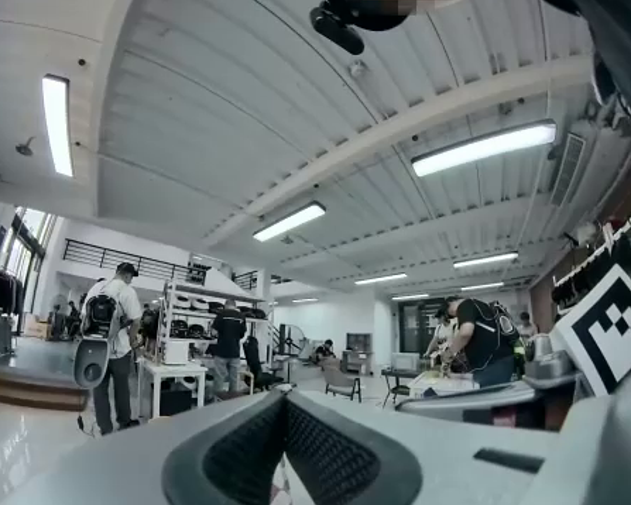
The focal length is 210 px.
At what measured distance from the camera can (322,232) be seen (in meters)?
3.712

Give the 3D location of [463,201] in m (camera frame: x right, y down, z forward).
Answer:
(2.037, -0.760, 2.748)

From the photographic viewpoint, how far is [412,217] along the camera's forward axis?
3.245m

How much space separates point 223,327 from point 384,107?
300.1cm

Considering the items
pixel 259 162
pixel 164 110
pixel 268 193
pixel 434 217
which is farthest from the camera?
pixel 434 217

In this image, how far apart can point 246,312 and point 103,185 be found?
2.991 m

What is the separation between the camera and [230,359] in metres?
2.522

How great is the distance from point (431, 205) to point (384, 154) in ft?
4.109

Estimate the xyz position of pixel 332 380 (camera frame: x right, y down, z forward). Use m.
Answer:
(0.277, 1.746, 2.631)

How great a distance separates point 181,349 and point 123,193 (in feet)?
7.367

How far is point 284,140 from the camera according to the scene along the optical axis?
6.290 ft

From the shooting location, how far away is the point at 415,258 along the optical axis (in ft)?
15.706

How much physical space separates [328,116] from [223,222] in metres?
2.271

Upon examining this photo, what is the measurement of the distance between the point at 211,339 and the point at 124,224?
2.315 metres

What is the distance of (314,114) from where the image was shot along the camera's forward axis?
1693 mm

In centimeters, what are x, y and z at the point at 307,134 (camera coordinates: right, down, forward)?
(-5.5, -107.2, 187.9)

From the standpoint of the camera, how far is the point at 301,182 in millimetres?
2229

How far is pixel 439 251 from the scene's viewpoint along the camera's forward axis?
4.412m

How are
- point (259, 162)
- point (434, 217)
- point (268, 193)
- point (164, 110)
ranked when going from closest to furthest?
point (164, 110) → point (259, 162) → point (268, 193) → point (434, 217)

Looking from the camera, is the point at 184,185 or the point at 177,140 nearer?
the point at 177,140

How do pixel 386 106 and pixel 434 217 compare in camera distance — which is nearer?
pixel 386 106

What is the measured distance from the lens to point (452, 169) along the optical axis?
87.79 inches
